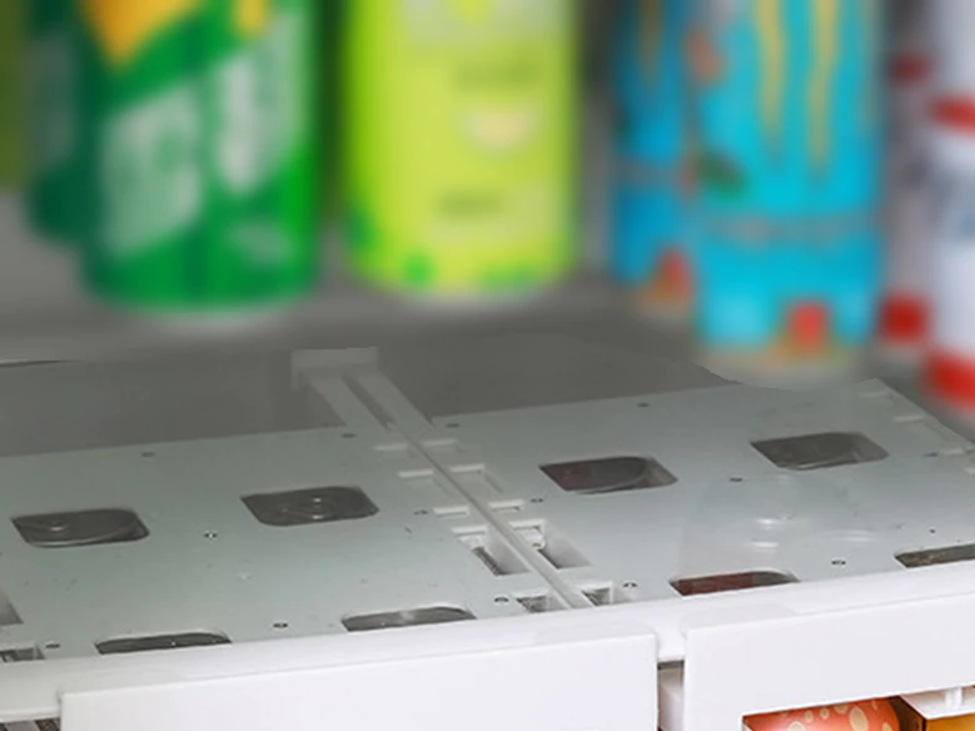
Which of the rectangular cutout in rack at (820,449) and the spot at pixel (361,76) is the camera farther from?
The rectangular cutout in rack at (820,449)

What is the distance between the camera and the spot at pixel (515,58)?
102.9 cm

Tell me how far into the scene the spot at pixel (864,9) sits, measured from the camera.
103.7 cm

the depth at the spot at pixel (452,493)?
129.3 cm

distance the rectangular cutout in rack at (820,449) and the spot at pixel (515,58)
32.5 cm

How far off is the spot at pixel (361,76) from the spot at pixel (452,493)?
28.4 cm

